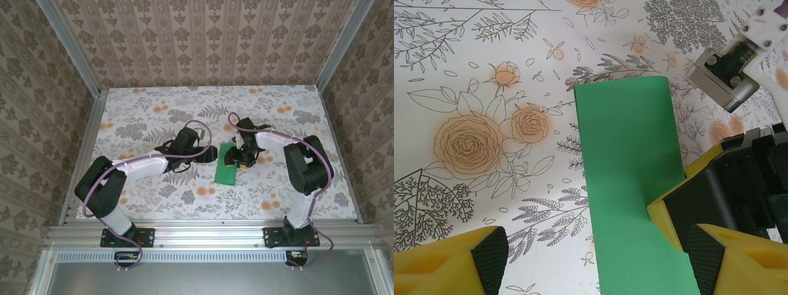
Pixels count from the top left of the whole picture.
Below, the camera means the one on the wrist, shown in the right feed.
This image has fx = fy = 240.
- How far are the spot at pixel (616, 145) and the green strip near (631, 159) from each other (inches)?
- 0.7in
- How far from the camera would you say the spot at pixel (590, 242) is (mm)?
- 179mm
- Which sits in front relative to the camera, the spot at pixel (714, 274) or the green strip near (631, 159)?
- the spot at pixel (714, 274)
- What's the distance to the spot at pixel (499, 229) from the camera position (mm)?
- 87mm
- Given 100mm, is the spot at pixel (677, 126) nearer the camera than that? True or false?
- false
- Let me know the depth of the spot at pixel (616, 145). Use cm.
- 19.8cm
